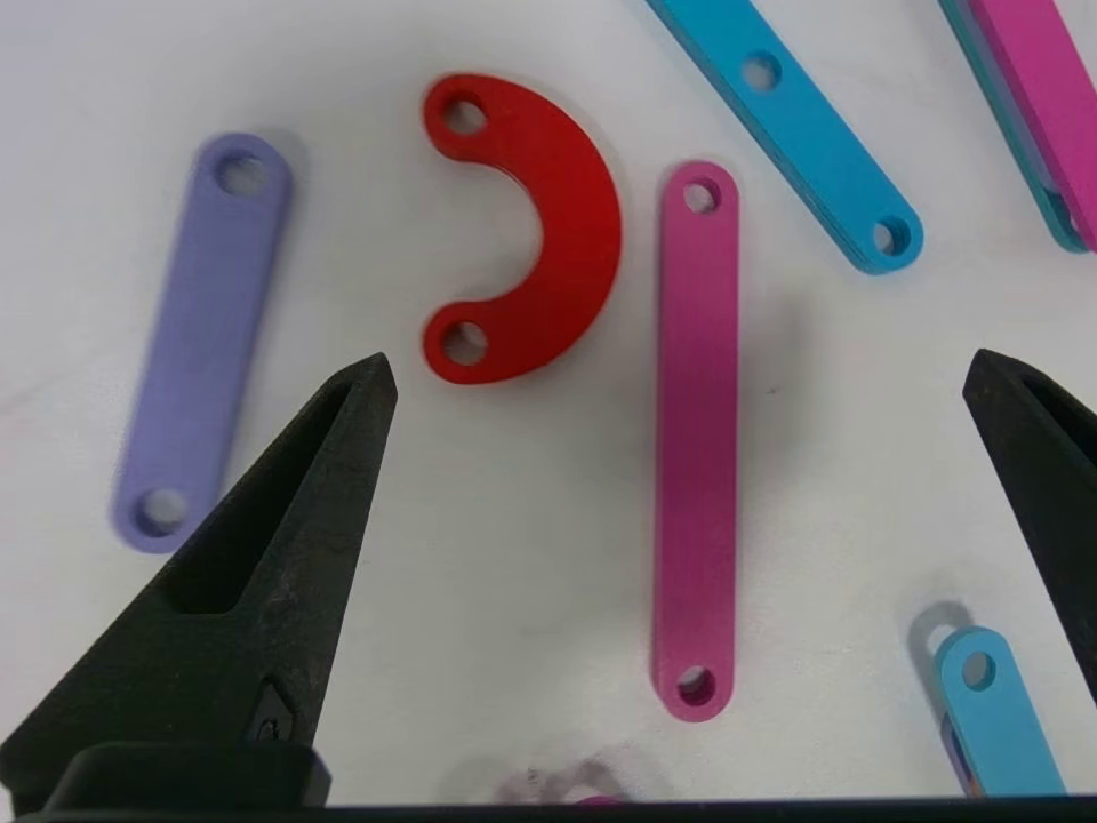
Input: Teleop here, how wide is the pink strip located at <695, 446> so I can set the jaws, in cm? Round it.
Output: ~2 centimetres
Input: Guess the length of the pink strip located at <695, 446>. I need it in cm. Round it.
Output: ~13 centimetres
